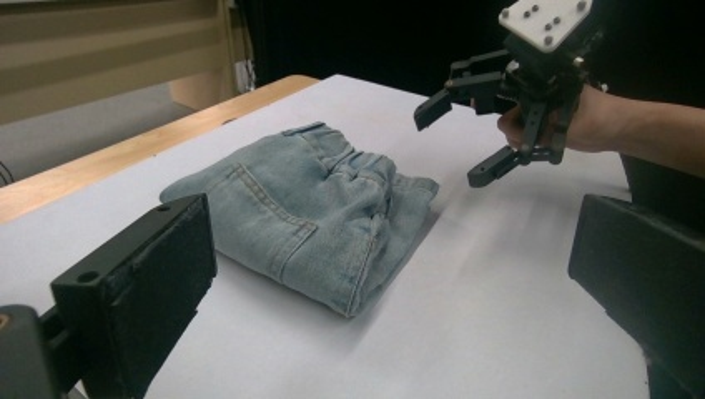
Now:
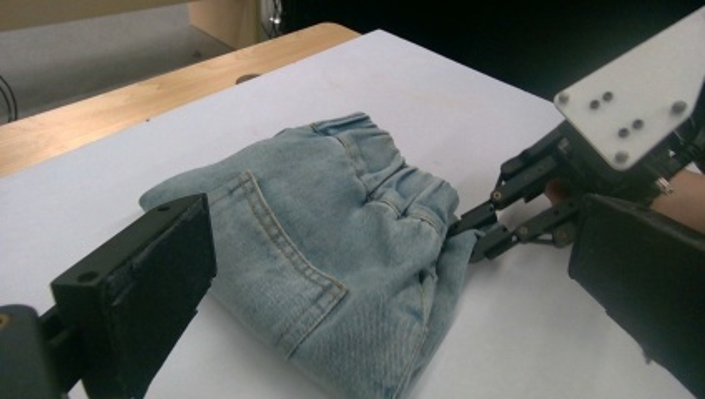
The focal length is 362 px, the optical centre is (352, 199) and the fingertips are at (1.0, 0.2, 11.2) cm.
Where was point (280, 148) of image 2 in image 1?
[260, 146]
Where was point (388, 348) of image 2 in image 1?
[348, 249]
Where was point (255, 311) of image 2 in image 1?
[253, 246]
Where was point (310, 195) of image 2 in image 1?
[284, 171]
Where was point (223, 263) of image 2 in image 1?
[227, 221]
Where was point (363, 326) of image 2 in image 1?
[329, 238]
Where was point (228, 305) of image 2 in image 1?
[231, 253]
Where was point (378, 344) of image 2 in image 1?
[341, 248]
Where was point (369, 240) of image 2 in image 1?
[332, 198]
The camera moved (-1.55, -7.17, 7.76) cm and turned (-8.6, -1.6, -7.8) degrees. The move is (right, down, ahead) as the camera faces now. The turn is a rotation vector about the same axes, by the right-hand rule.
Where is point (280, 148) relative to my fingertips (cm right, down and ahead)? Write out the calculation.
In image 1: (260, 146)
Lens distortion: small
Corrected for the turn = (260, 146) rotated by (8.6, 1.6, 7.8) degrees = (280, 78)
Shift in y = 78 - 148 = -70 px
Pixels from centre = 78 - 199 = -121 px
Depth = (focal length · move down - pixels from centre · move ahead) / shift = (362 · (-7.17) - (-121) · 7.76) / (-70) = (-2595.54 - (-938.96)) / (-70) = -1656.58 / (-70) = 23.7 cm
Right of the camera = (x - centre x) · depth / focal length = (280 - 352) · 23.7 / 362 = -4.7 cm
Down from the camera = (y - centre y) · depth / focal length = (148 - 199) · 23.7 / 362 = -3.3 cm
From the fingertips = (right, down, depth) - fingertips = (-4.7, -3.3, 23.7) - (1.0, 0.2, 11.2) = (-5.7, -3.5, 12.5) cm
Is that point where the fingertips would close? no
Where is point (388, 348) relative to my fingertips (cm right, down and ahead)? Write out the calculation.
In image 1: (348, 249)
Lens distortion: small
Corrected for the turn = (348, 249) rotated by (8.6, 1.6, 7.8) degrees = (355, 194)
Shift in y = 194 - 348 = -154 px
Pixels from centre = 194 - 199 = -5 px
Depth = (focal length · move down - pixels from centre · move ahead) / shift = (362 · (-7.17) - (-5) · 7.76) / (-154) = (-2595.54 - (-38.8)) / (-154) = -2556.74 / (-154) = 16.6 cm
Right of the camera = (x - centre x) · depth / focal length = (388 - 352) · 16.6 / 362 = 1.7 cm
Down from the camera = (y - centre y) · depth / focal length = (348 - 199) · 16.6 / 362 = 6.8 cm
From the fingertips = (right, down, depth) - fingertips = (1.7, 6.8, 16.6) - (1.0, 0.2, 11.2) = (0.7, 6.6, 5.4) cm
Is that point where the fingertips would close? no
